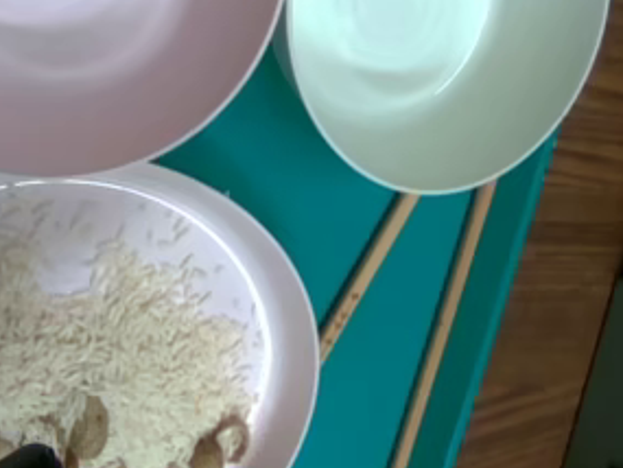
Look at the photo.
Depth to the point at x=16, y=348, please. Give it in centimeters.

Approx. 23.3cm.

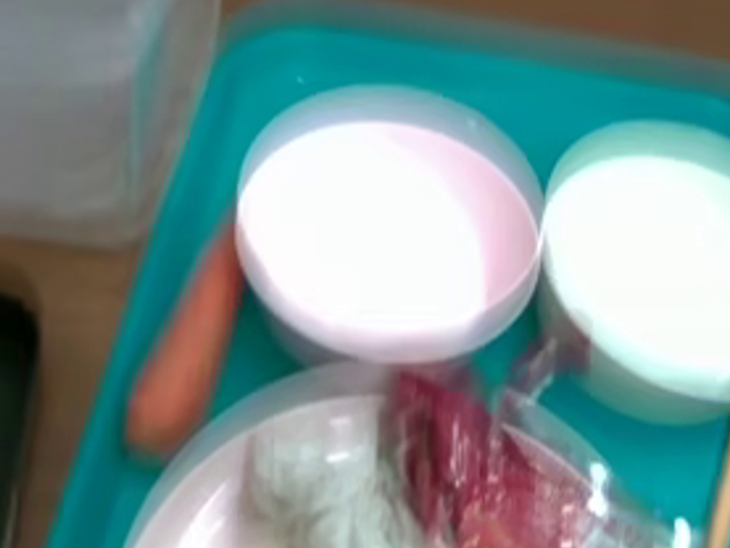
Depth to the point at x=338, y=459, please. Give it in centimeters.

Approx. 31.0cm.

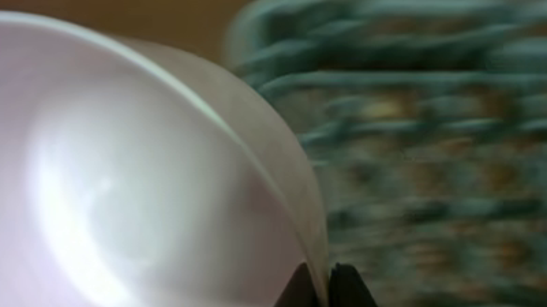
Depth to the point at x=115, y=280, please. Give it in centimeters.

Approx. 15.1cm.

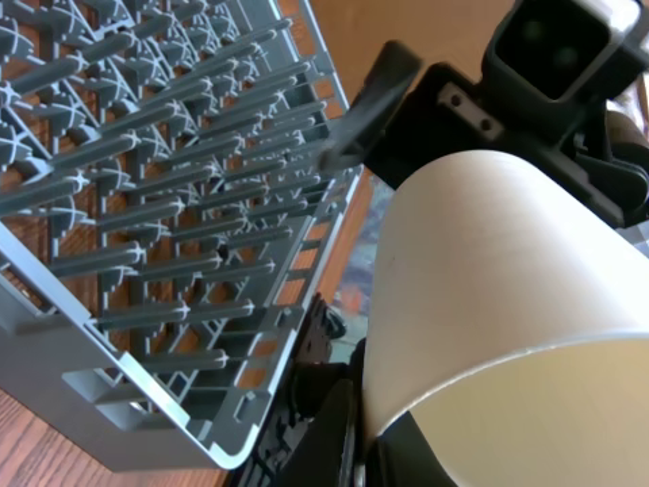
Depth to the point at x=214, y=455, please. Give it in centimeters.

Approx. 30.2cm.

